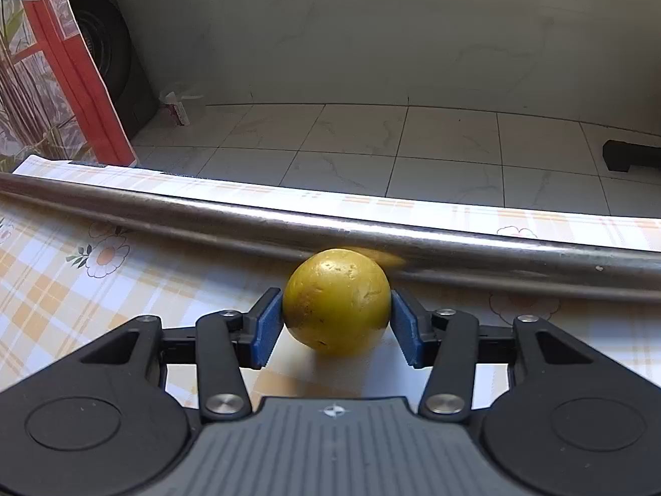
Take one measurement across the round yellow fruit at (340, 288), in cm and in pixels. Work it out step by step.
True span ≈ 3.9 cm
Edge pixels: (328, 356), (347, 249)
Span in pixels = √((347 − 328)² + (356 − 249)²) = 109 px
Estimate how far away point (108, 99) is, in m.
0.767
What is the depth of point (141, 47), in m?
1.313
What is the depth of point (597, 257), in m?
0.147
